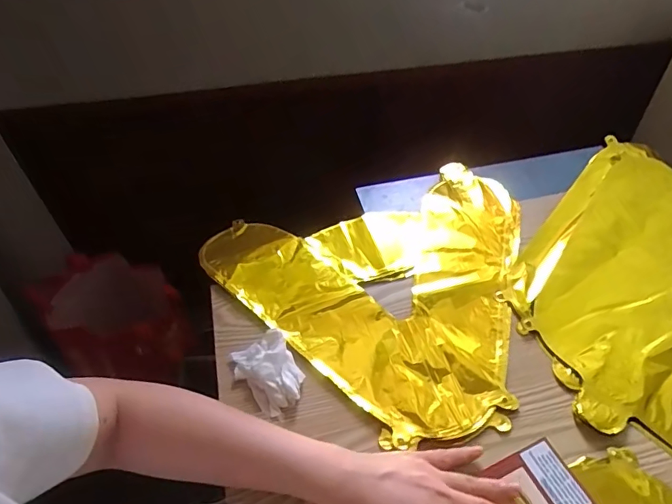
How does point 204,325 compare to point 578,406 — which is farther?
point 204,325

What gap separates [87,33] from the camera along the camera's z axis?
28.74 inches

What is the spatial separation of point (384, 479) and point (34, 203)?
3.601ft

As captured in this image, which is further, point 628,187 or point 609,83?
point 609,83

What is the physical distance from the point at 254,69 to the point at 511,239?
74.5 centimetres

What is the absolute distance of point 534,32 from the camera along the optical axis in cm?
108.5

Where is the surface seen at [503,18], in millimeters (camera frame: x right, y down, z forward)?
(373, -520, 1057)

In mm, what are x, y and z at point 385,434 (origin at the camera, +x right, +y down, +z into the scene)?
(45, 167, 434)

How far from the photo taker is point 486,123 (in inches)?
47.33

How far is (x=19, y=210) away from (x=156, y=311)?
39.7cm

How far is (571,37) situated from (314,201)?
704 mm

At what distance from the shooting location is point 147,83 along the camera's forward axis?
0.95m

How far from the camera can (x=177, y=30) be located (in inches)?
30.81

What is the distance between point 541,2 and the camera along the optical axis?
1027 millimetres

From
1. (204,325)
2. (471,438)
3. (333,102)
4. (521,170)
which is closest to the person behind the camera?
(471,438)

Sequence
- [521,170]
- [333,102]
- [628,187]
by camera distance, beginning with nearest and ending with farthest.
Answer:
[628,187], [521,170], [333,102]

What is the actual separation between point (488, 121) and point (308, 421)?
38.63 inches

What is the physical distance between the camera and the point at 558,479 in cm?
40.6

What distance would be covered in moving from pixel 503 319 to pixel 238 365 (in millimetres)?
286

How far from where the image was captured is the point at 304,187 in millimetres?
1179

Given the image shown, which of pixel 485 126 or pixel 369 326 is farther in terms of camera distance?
pixel 485 126

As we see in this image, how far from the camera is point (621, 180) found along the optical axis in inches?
25.70

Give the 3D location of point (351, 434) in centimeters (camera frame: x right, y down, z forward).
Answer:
(1.4, 16.9, 44.0)
